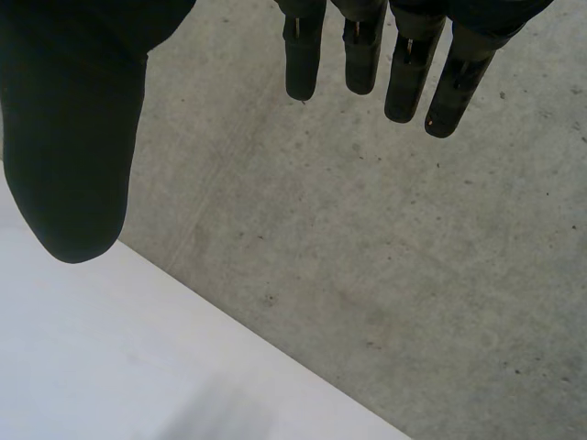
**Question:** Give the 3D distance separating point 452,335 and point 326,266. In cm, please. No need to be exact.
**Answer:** Approximately 25 cm.

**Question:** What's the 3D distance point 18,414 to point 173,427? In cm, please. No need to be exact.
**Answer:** Best guess: 15 cm.

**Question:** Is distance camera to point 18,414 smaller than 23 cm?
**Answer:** No

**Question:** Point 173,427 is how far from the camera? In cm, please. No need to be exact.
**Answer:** Looks like 40 cm.

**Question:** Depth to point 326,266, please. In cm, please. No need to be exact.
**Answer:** 67 cm, roughly.

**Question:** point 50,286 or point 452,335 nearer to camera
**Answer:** Point 50,286, I think.

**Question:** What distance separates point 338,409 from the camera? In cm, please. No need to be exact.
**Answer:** About 63 cm.

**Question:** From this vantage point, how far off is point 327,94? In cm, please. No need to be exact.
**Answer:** Point 327,94 sits about 65 cm away.

